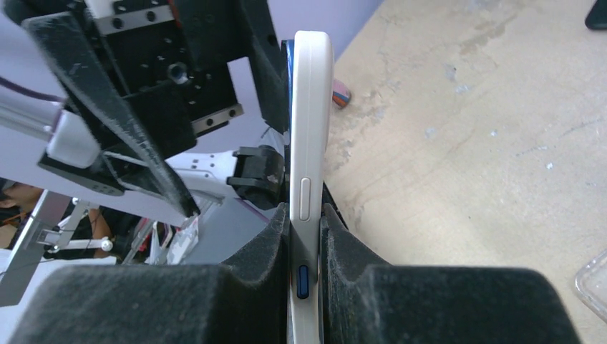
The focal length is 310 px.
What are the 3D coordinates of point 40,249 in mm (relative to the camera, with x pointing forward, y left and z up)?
(1031, 903, -241)

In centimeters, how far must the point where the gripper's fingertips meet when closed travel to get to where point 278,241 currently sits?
5.5

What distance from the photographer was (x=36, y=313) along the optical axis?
0.105 ft

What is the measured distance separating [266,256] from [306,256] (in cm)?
3.8

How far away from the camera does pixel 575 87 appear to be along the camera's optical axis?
0.309 m

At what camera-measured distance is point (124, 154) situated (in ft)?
0.606

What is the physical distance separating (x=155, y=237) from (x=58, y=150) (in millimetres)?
962

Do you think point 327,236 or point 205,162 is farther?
point 205,162

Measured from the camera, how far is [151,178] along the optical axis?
0.190m

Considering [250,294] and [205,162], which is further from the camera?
[205,162]

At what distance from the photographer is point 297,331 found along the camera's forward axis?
4.70 inches

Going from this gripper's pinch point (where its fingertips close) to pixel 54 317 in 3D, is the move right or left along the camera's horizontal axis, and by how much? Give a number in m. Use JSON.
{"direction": "left", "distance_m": 0.024}

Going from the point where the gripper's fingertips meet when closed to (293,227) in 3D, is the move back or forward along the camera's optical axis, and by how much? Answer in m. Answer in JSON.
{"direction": "back", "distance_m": 0.033}

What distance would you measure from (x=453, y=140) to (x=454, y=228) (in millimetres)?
114

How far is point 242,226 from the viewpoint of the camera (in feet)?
2.330

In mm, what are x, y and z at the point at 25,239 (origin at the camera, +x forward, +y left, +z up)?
(968, 895, -197)

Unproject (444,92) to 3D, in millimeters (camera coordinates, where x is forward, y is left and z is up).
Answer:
(430, -187, 118)

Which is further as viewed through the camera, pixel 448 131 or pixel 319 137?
pixel 448 131

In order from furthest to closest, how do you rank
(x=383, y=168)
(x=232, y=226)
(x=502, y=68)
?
(x=232, y=226)
(x=383, y=168)
(x=502, y=68)

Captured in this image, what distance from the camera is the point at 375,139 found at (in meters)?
0.498

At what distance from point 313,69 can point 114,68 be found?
15.7 cm

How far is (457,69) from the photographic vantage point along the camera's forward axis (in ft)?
1.401

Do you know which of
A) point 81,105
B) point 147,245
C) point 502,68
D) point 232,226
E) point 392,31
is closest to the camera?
point 81,105

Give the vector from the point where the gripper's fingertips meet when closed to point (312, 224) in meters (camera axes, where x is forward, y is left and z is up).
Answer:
(-0.033, -0.003, -0.003)

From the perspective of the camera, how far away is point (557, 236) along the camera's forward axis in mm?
276

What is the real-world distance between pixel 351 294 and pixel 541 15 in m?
0.465

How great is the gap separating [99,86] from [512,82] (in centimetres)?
40.6
